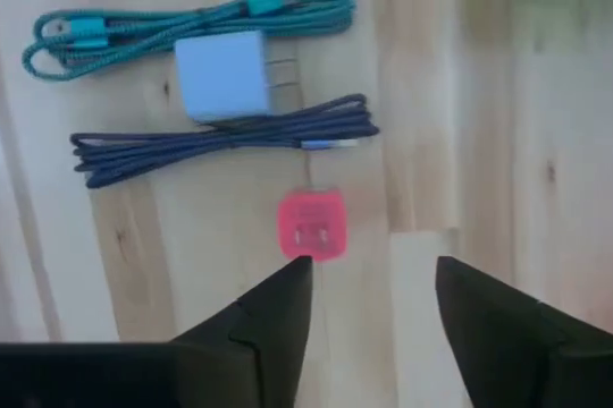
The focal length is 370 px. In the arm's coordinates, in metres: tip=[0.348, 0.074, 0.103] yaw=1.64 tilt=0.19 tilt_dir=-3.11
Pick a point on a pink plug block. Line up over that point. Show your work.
Pink plug block: at (311, 222)
Where the gripper would land: (356, 204)
Gap right in the image ≈ -0.024 m
Gap up in the image ≈ -0.002 m
Image right, in the arm's axes = (cos(yaw), sin(yaw)) = (cos(1.64), sin(1.64)) = (-0.069, 0.998)
Image up, in the arm's axes = (-sin(yaw), cos(yaw)) = (-0.998, -0.069)
Move = gap right × image right + gap up × image up = -0.024 × (-0.069, 0.998) + (-0.002) × (-0.998, -0.069) = (0.004, -0.024) m
Target = tip + move = (0.348, 0.074) + (0.004, -0.024) = (0.352, 0.050) m
Length of the move = √(0.004² + (-0.024)²) = 0.024 m
Lined up before moving (within 0.02 m)? 0.024 ≥ 0.02, so no
